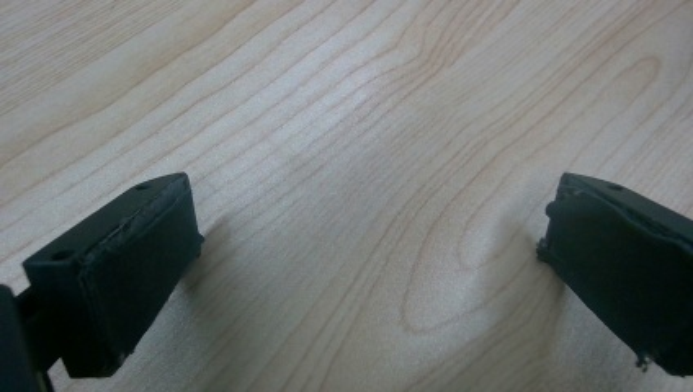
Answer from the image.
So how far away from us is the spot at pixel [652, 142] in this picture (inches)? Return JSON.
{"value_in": 4.3}
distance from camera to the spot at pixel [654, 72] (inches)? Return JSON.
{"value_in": 4.7}
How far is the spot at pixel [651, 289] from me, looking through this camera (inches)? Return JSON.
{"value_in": 2.4}
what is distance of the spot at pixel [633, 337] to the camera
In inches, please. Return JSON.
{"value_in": 2.6}
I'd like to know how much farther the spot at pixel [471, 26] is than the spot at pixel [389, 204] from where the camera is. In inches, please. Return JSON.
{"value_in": 1.0}
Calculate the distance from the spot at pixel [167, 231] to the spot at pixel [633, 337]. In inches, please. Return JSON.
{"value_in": 3.7}
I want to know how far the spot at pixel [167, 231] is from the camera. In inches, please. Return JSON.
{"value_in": 2.9}
